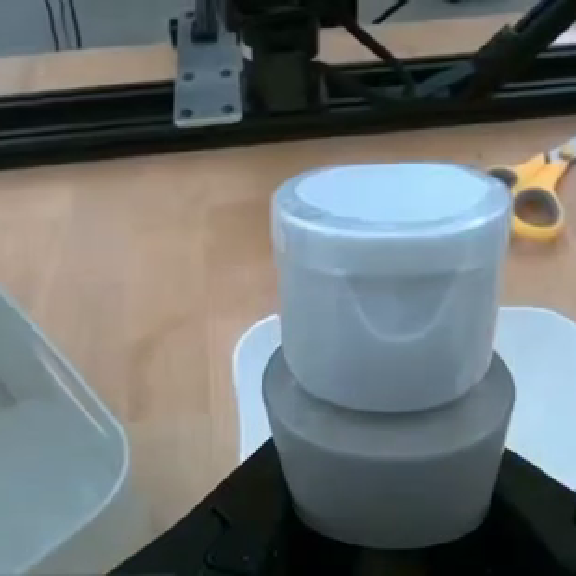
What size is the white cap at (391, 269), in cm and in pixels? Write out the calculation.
Actual size ≈ 2.6 cm
Edges: (391, 164), (391, 411)
Size in pixels = 411 − 164 = 247 px
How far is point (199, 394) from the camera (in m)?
0.32
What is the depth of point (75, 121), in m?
0.46
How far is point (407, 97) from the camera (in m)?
0.45
